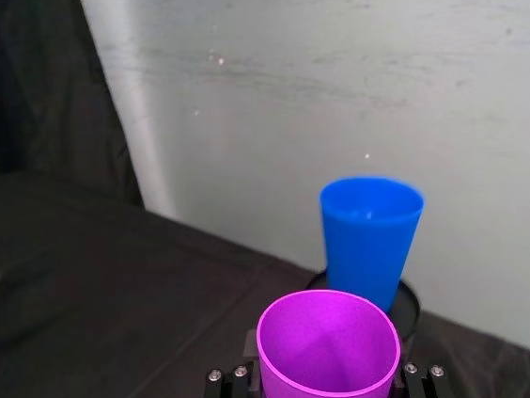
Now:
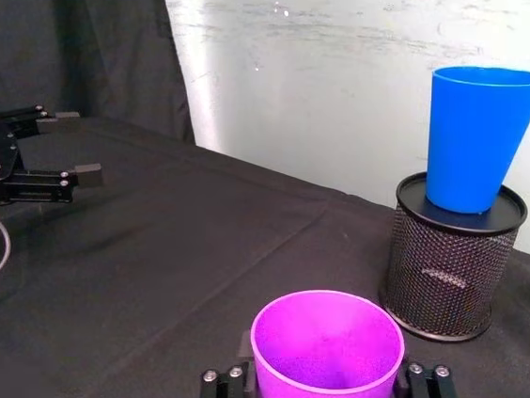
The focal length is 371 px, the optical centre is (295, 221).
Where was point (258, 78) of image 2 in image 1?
[199, 122]
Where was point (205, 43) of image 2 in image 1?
[143, 86]
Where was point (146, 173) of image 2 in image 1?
[72, 243]
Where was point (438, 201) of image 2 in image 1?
hidden
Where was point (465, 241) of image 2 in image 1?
hidden
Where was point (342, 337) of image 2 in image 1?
moved
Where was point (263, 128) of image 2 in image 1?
[207, 169]
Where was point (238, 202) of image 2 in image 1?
[167, 276]
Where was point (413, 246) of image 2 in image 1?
hidden
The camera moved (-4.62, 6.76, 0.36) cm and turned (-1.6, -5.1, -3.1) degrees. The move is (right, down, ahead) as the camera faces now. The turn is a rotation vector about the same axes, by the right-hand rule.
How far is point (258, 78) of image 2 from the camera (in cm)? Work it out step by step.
Match in image 1: (199, 122)
Lens distortion: small
Corrected for the turn = (199, 122) rotated by (1.6, 5.1, 3.1) degrees = (239, 109)
Shift in y = 109 - 78 = 31 px
Pixels from centre = 109 - 221 = -112 px
Depth = (focal length * move down - pixels from centre * move ahead) / shift = (371 * 6.76 - (-112) * 0.36) / 31 = (2507.96 - (-40.32)) / 31 = 2548.28 / 31 = 82.2 cm
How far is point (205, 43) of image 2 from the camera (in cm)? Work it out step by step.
Match in image 1: (143, 86)
Lens distortion: small
Corrected for the turn = (143, 86) rotated by (1.6, 5.1, 3.1) degrees = (186, 72)
Shift in y = 72 - 43 = 29 px
Pixels from centre = 72 - 221 = -149 px
Depth = (focal length * move down - pixels from centre * move ahead) / shift = (371 * 6.76 - (-149) * 0.36) / 29 = (2507.96 - (-53.64)) / 29 = 2561.6 / 29 = 88.3 cm
